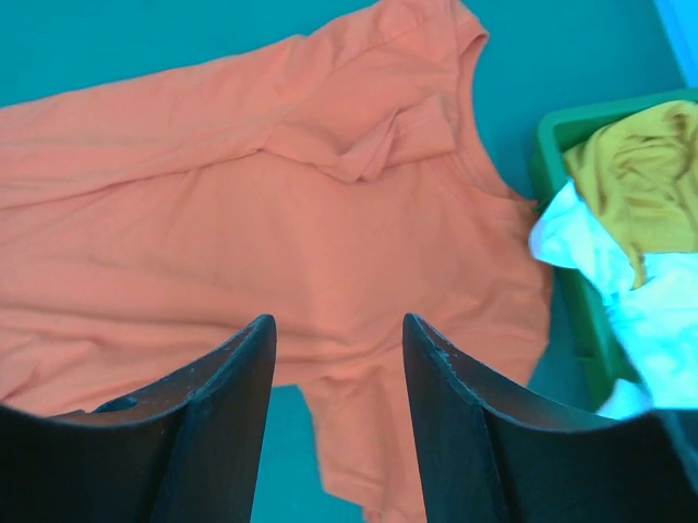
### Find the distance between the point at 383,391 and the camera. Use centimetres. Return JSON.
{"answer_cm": 33.9}

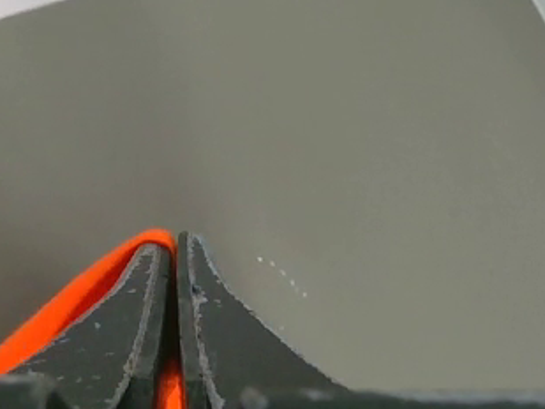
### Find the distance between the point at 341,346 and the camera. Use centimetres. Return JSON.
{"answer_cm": 32.5}

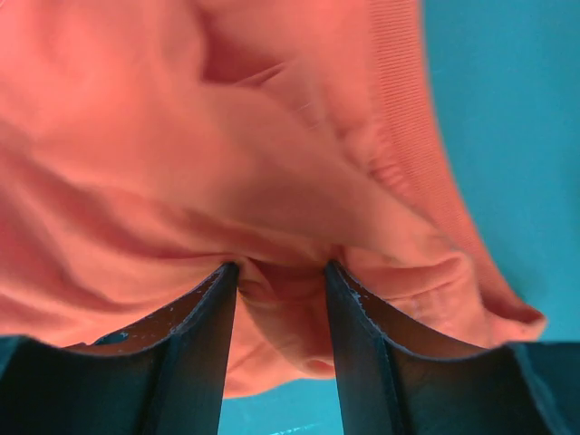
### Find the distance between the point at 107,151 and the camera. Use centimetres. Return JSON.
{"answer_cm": 12.4}

